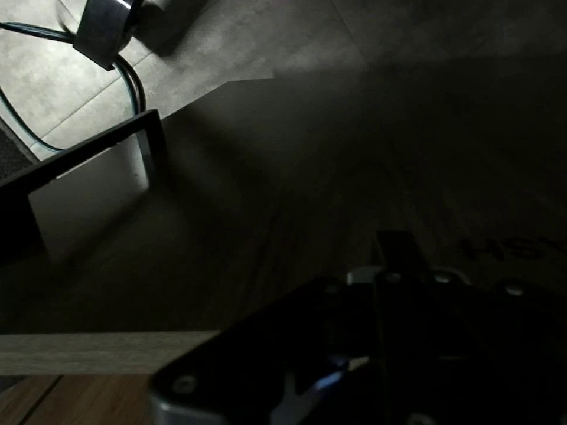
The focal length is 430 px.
Q1. How distant is point (487, 24) from point (374, 35)? (Unit: inches) Roughly is fine. Don't use digits.
A1. Eight inches.

Q2. I'd like the distance from the camera to point (327, 270). (Unit: inches) Roughly is fine. Don't use digits.
A2. Seven inches.

Q3. Which of point (374, 35) and point (217, 285) is the camera farther from?
A3. Point (374, 35).

Q4. How much more remote from the camera is point (169, 87) than point (106, 304)? (Unit: inches) Roughly is fine. Don't use digits.
A4. Twenty-nine inches.

Q5. How far are point (169, 87) and point (327, 270) from each other? (Unit: inches) Roughly is fine. Don't use digits.
A5. Thirty-three inches.

Q6. Depth of point (154, 33) from the viewer? (Unit: inches) Roughly is fine. Don't use digits.
A6. Thirty-five inches.

